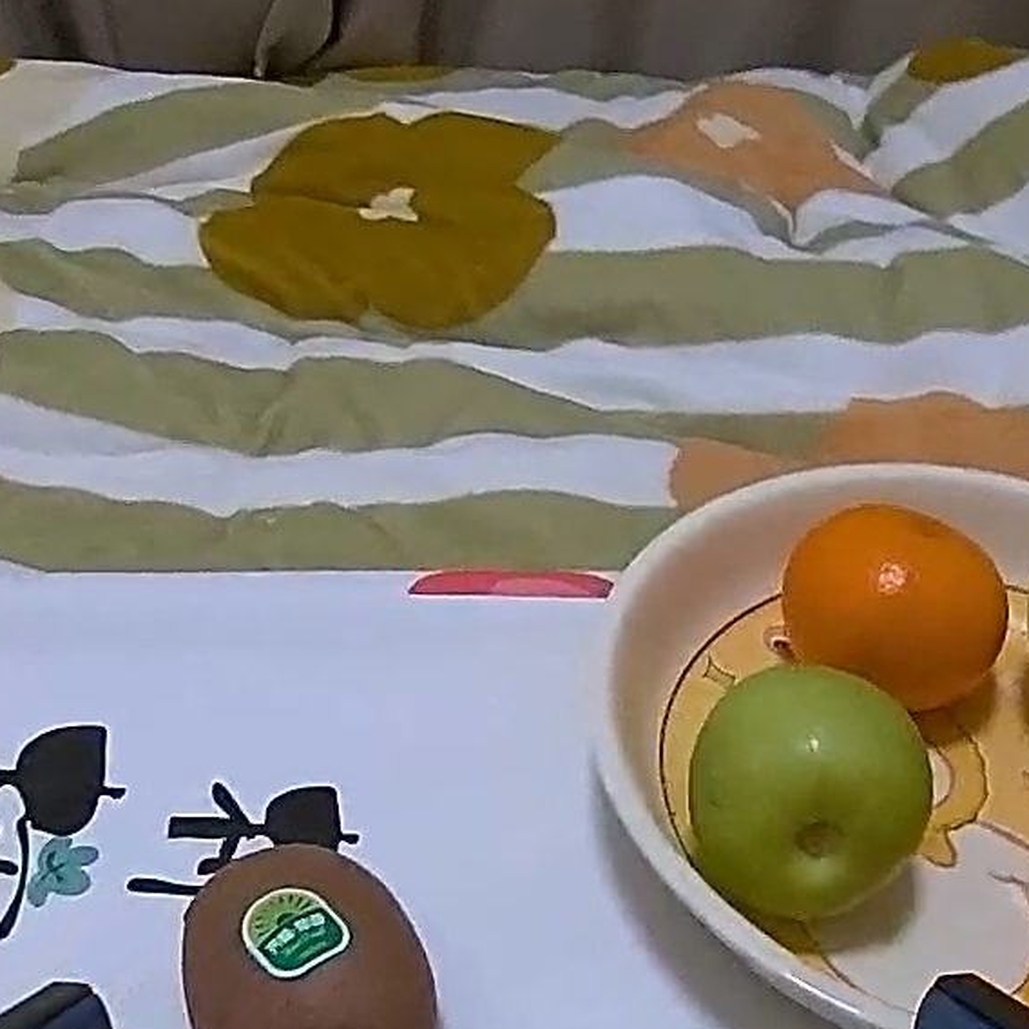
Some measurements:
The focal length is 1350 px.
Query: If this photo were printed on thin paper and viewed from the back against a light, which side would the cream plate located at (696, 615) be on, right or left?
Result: left
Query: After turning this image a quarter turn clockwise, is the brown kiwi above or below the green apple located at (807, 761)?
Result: above
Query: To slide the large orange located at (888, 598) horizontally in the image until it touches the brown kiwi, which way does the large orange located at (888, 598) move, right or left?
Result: left
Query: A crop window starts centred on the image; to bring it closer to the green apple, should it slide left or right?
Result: right
